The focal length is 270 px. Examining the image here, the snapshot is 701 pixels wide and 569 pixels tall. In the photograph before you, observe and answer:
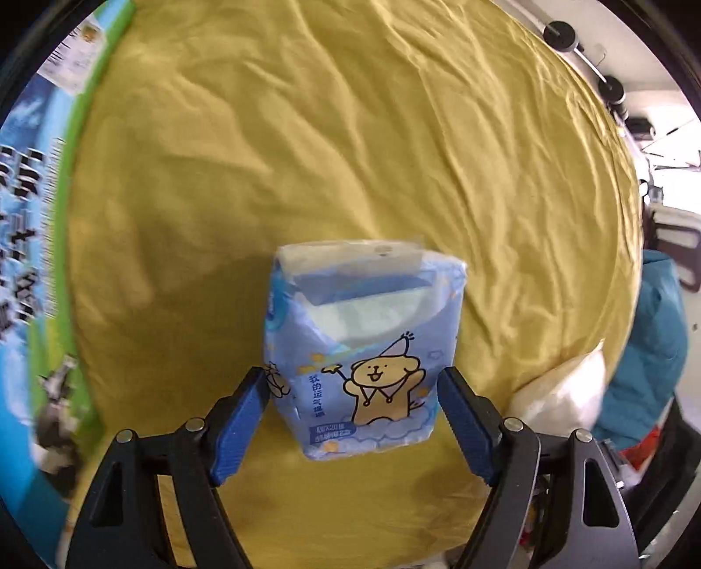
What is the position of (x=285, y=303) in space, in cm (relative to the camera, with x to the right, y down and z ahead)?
(-2.1, 0.2, 8.3)

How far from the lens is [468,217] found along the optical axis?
12.5 cm

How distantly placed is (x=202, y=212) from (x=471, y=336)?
14.6 cm

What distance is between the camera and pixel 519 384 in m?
0.154

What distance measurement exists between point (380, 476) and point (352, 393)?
76 mm

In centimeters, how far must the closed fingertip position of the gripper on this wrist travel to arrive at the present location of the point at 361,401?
3.3

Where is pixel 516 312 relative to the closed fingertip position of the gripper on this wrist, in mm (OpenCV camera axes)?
(101, -26, 13)

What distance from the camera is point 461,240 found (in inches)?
5.00

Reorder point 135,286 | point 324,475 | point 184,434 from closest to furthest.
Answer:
point 184,434 < point 135,286 < point 324,475

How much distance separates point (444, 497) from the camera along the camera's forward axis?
0.482ft

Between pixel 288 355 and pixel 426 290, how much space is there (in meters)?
0.052

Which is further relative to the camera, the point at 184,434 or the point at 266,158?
the point at 266,158

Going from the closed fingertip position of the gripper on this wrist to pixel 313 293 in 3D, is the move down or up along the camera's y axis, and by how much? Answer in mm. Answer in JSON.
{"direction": "up", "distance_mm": 36}

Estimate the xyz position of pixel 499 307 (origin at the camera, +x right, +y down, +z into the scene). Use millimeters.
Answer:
(86, 6, 140)

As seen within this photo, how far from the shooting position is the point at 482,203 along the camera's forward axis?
0.124m

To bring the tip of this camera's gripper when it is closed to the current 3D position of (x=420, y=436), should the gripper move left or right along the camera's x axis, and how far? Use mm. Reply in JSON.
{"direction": "right", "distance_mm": 32}

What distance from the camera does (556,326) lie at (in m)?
0.152

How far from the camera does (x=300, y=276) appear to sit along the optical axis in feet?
0.270

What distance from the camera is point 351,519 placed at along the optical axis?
13.8 cm

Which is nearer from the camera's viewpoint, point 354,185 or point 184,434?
point 184,434

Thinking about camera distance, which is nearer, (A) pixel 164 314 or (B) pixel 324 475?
(A) pixel 164 314

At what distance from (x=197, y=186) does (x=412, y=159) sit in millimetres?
96

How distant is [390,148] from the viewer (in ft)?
0.356

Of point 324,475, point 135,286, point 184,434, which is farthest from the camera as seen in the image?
point 324,475

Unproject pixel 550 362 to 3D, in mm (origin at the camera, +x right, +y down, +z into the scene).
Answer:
(147, 48, 157)

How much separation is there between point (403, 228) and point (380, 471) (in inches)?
5.11

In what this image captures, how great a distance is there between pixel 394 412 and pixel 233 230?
100 mm
